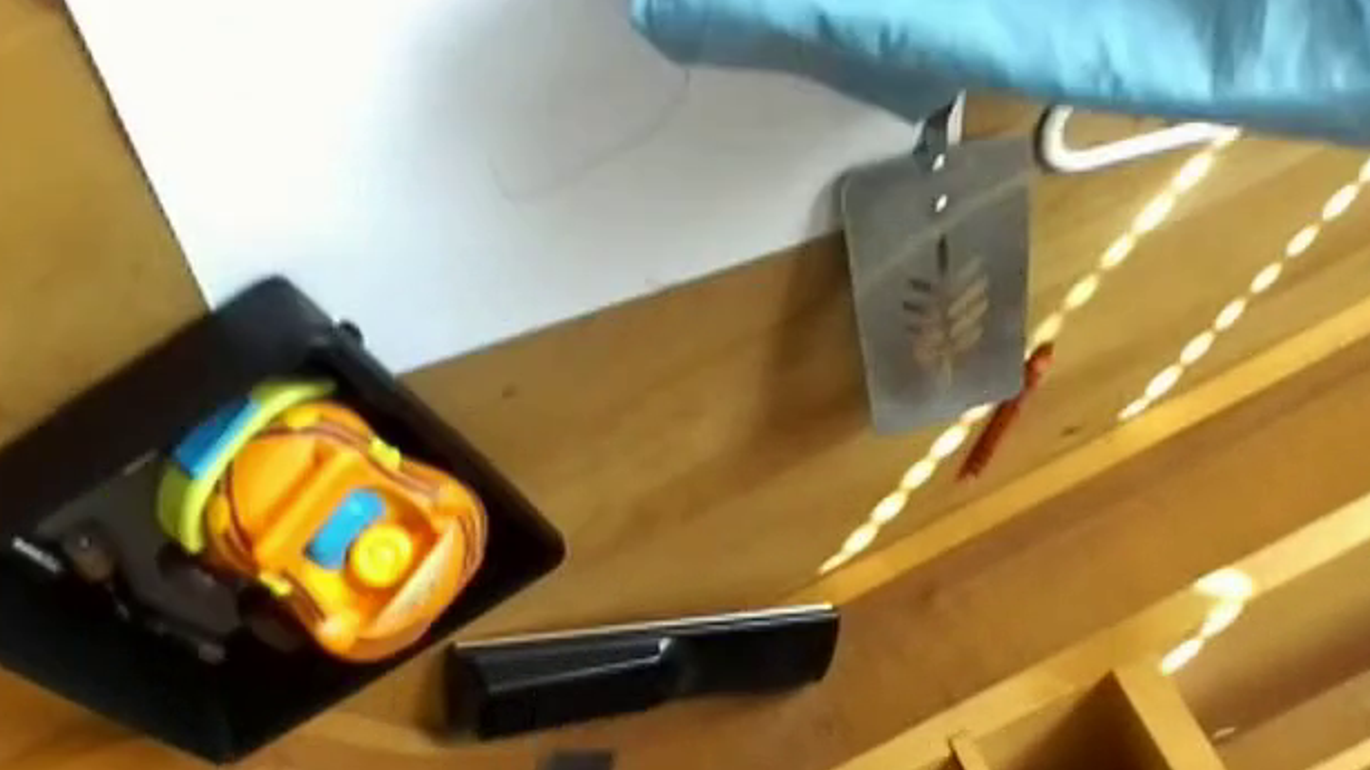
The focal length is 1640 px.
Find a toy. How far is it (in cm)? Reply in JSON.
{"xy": [300, 505], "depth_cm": 51.4}
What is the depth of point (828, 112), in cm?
58.2
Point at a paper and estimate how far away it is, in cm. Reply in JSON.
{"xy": [420, 132], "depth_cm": 51.9}
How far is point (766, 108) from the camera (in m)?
0.568
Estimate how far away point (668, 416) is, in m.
0.683
